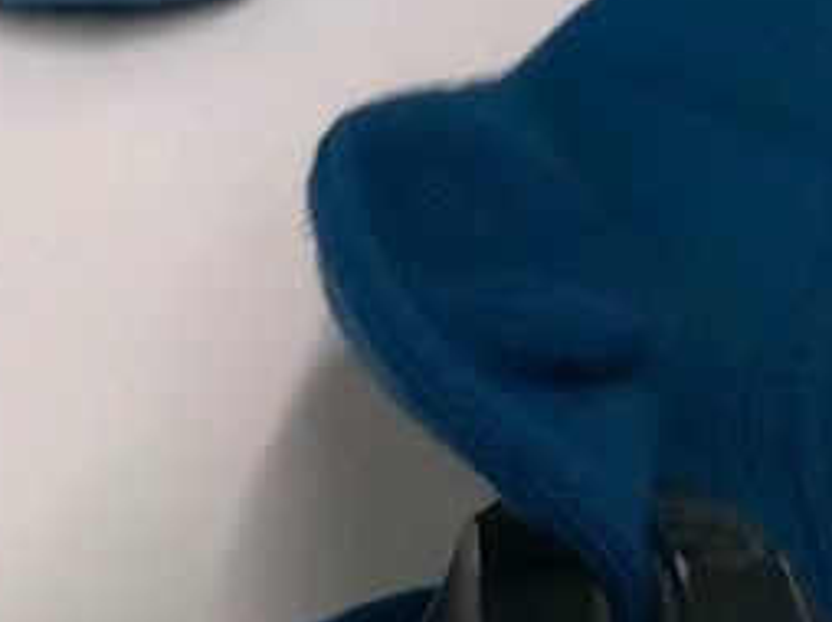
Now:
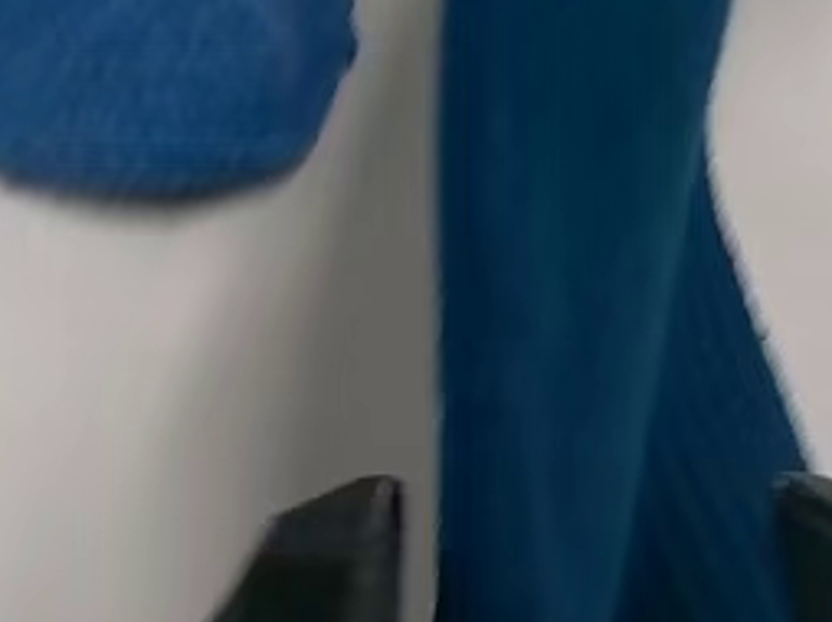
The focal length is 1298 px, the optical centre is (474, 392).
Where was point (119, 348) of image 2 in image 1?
[14, 180]
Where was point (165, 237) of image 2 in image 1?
[92, 61]
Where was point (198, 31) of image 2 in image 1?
out of view
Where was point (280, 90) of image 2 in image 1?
out of view
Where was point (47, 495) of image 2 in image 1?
out of view
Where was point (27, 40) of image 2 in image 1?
out of view
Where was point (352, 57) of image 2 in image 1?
out of view
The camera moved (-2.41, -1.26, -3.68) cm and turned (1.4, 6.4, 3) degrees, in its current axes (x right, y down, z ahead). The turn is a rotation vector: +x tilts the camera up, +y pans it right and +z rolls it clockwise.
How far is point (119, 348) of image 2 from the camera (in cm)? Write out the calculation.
In image 1: (14, 180)
Lens distortion: small
With the camera's turn undone = (14, 180) rotated by (-1.4, -6.4, -3) degrees = (-165, 232)
Parallax in x = -165 - 119 = -284 px
Pixels from centre = -165 - 474 = -639 px
Depth = (focal length * move right - pixels from centre * move ahead) / parallax = (1298 * (-2.41) - (-639) * (-3.68)) / (-284) = (-3128.18 - 2351.52) / (-284) = -5479.7 / (-284) = 19.3 cm
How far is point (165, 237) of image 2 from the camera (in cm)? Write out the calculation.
In image 1: (92, 61)
Lens distortion: small
With the camera's turn undone = (92, 61) rotated by (-1.4, -6.4, -3) degrees = (-86, 107)
Parallax in x = -86 - 165 = -251 px
Pixels from centre = -86 - 474 = -560 px
Depth = (focal length * move right - pixels from centre * move ahead) / parallax = (1298 * (-2.41) - (-560) * (-3.68)) / (-251) = (-3128.18 - 2060.8) / (-251) = -5188.98 / (-251) = 20.7 cm
